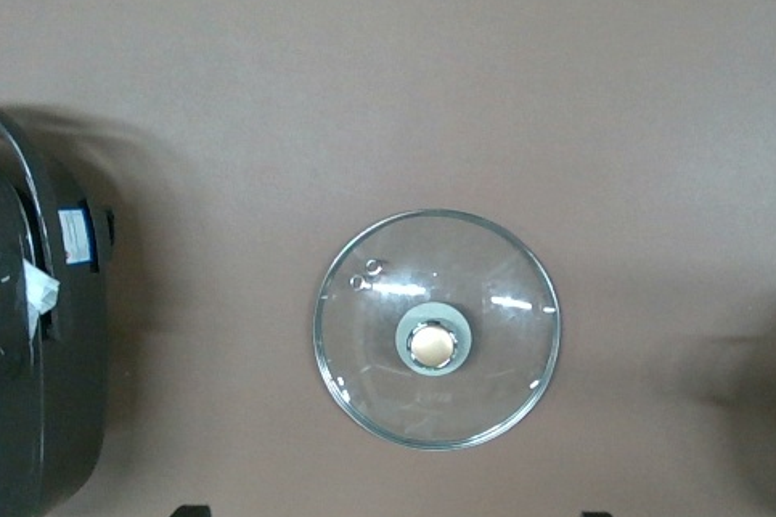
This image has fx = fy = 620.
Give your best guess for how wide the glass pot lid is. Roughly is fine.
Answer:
24 cm
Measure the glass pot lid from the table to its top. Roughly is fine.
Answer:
6 cm
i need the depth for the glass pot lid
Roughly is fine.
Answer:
56 cm
